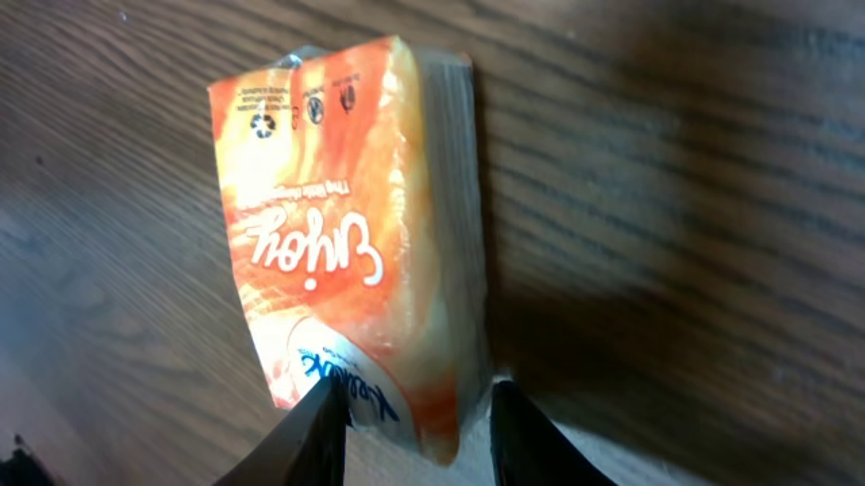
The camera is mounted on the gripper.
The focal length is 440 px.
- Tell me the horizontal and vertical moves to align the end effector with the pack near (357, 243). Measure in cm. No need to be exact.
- left 1 cm / up 4 cm
